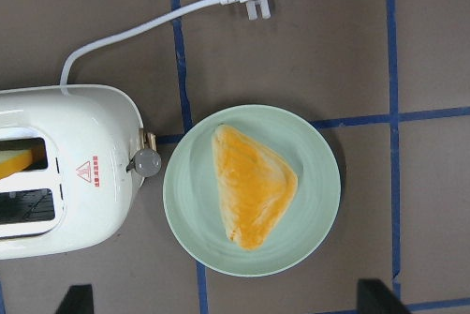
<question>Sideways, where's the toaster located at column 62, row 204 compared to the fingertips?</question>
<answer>11.5 centimeters to the left</answer>
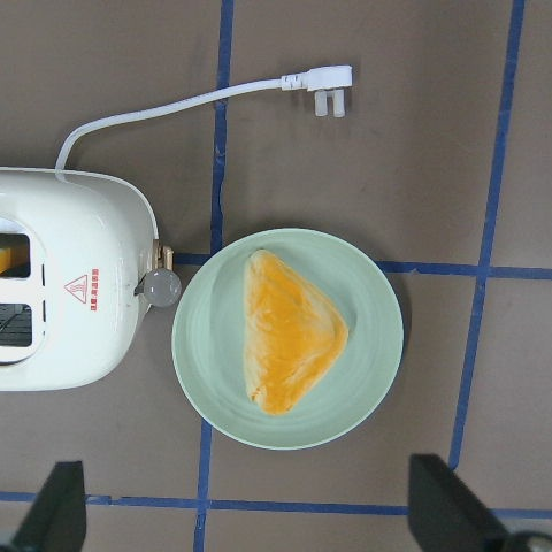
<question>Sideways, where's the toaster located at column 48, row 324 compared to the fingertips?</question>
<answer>10.4 centimeters to the left</answer>
